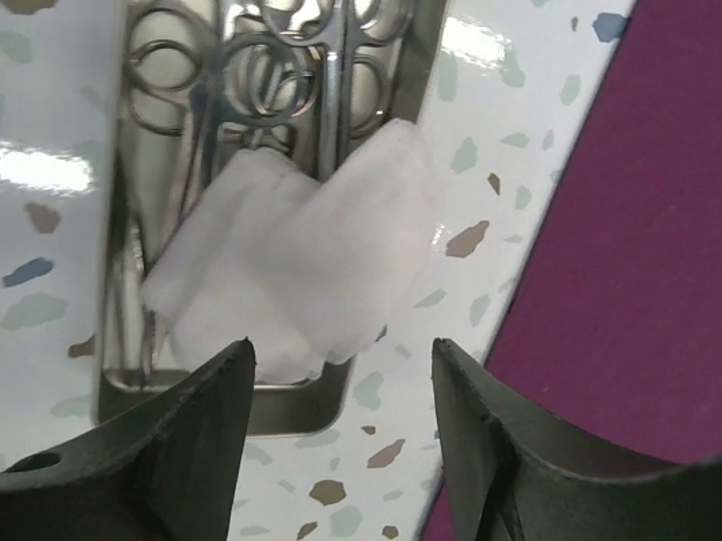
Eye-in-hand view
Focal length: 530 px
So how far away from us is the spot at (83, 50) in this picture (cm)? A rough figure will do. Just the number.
15

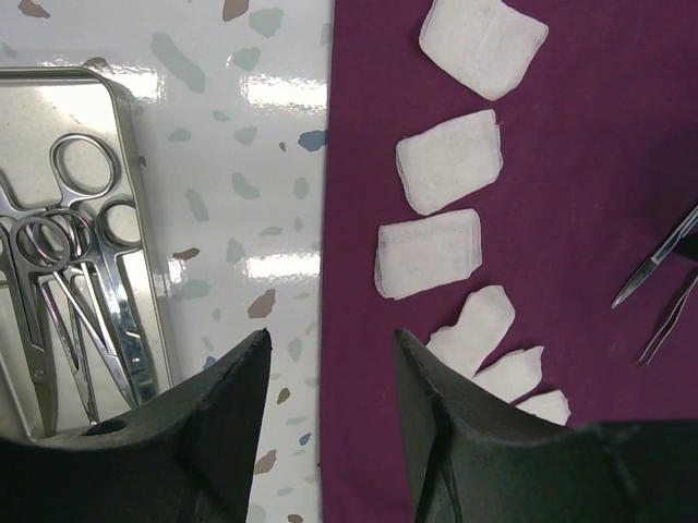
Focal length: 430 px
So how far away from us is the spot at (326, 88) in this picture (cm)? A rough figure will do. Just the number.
23

